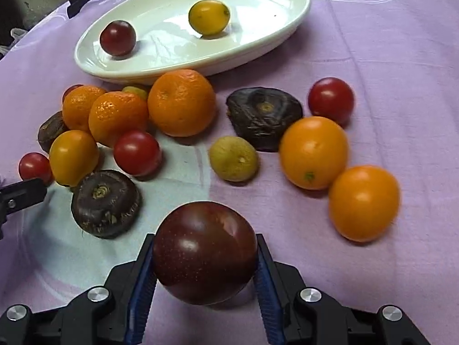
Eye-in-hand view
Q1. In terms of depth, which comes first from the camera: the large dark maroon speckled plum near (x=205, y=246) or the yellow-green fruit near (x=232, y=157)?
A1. the large dark maroon speckled plum

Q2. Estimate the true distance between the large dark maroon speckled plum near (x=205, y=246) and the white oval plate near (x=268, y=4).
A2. 29.5 cm

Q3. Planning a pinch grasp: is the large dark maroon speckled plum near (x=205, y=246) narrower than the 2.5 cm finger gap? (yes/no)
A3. no

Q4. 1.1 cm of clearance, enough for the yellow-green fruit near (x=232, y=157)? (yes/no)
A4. no

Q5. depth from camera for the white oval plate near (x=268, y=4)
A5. 28.0 cm

